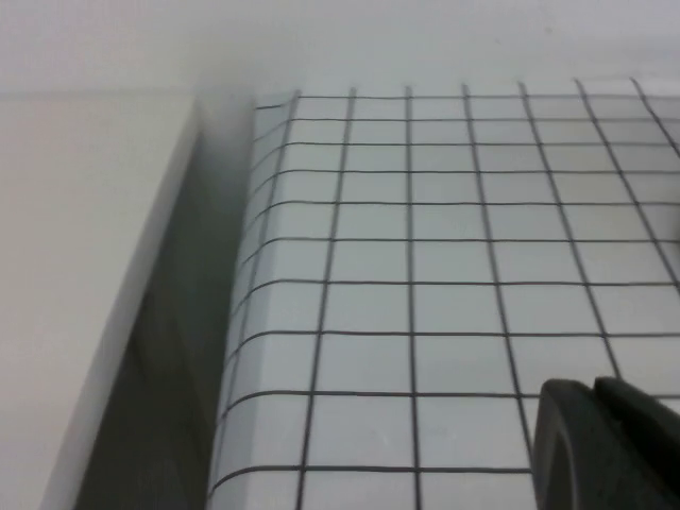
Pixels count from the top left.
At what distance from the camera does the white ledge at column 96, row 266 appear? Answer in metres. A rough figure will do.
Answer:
about 0.39 m
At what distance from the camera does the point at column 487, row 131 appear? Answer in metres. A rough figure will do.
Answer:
about 0.48 m
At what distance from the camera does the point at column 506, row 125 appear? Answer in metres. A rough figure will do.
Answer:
about 0.48 m
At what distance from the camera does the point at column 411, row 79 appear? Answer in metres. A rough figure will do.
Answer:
about 0.54 m
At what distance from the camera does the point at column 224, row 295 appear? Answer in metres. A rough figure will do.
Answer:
about 0.68 m
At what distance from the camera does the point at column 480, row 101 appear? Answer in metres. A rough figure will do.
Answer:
about 0.52 m
